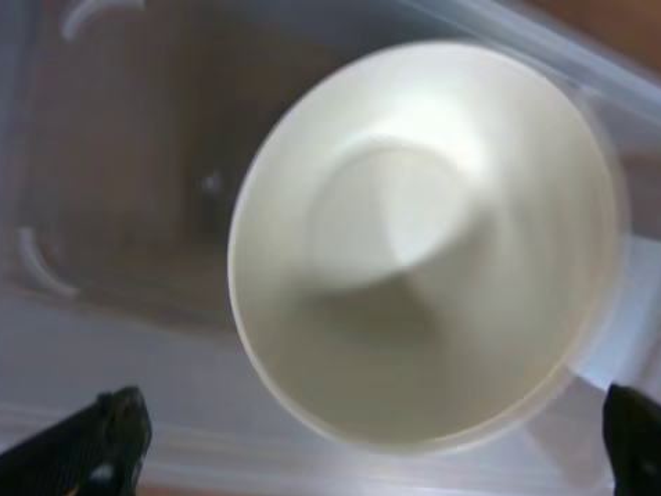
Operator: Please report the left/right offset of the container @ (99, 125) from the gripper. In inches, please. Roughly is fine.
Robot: Left by 5 in
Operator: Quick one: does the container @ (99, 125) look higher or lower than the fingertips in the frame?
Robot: Higher
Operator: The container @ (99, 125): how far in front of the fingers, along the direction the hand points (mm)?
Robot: About 145 mm
